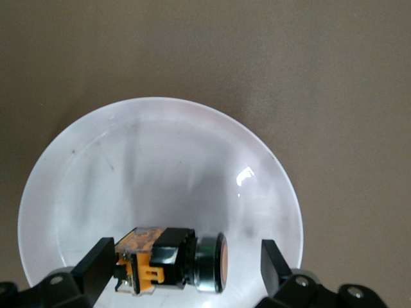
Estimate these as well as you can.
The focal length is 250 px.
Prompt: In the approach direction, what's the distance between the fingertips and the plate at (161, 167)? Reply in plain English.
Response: 1.4 centimeters forward.

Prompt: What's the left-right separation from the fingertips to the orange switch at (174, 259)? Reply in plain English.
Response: 0.8 centimeters left, approximately.

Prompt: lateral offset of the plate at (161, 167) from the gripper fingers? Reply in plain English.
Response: Roughly 2.0 centimeters left for the plate at (161, 167).

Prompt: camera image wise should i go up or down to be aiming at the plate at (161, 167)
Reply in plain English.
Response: Looks like up.

